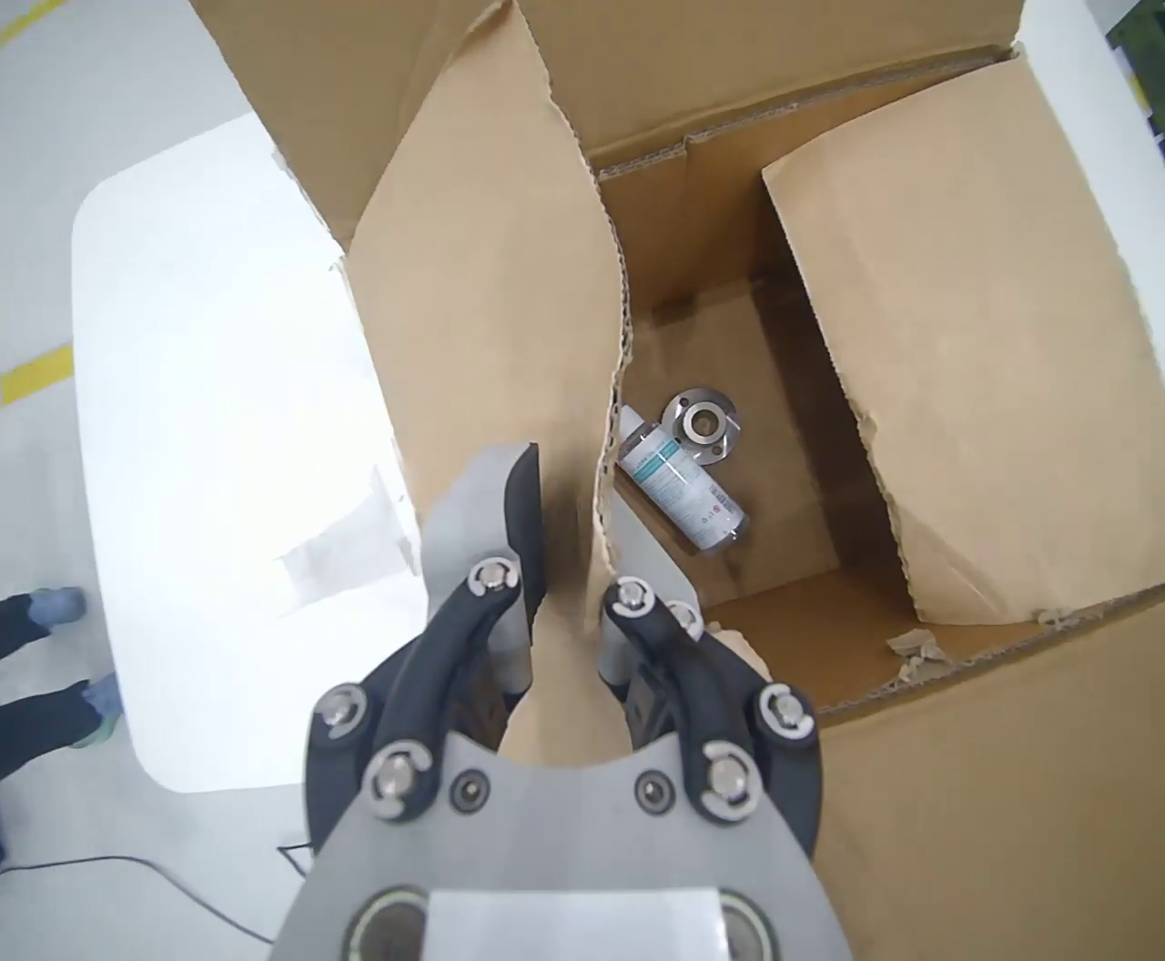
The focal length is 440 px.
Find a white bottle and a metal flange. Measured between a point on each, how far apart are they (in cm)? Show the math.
White bottle: pixel (680, 482), depth ~ 28.4 cm
Metal flange: pixel (698, 426), depth ~ 29.8 cm
Gap in the image plane ~ 4.2 cm
Depth gap = 29.8 - 28.4 = 1.4 cm
Straight-line distance = sqrt(gap in the image plane**2 + depth gap**2) = sqrt(4.2**2 + 1.4**2) = 4.4 cm
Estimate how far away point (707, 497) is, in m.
0.281
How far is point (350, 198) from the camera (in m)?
0.171
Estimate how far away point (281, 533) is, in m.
0.351
